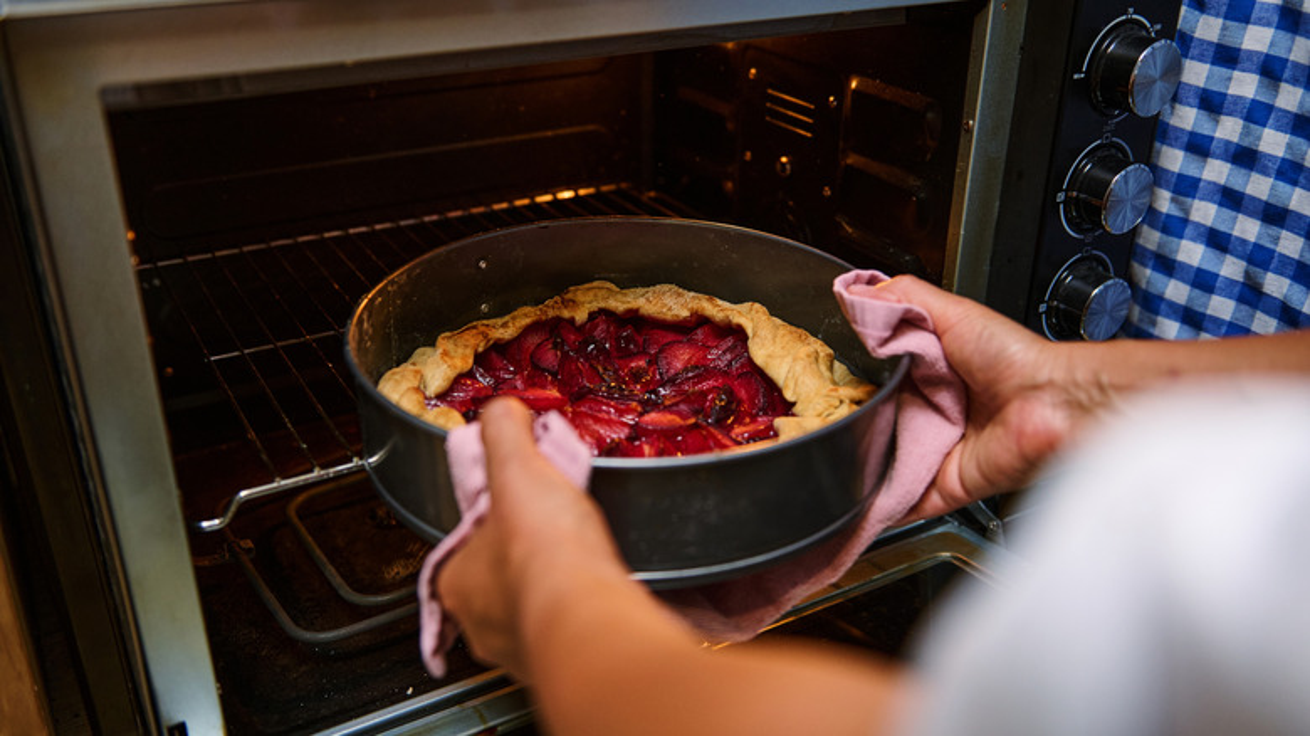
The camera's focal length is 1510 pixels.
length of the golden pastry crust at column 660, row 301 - 23.2 centimetres
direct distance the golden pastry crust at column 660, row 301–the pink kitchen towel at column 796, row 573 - 17.9 centimetres
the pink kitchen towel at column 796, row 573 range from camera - 66.5 centimetres
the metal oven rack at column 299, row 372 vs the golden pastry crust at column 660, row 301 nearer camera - the golden pastry crust
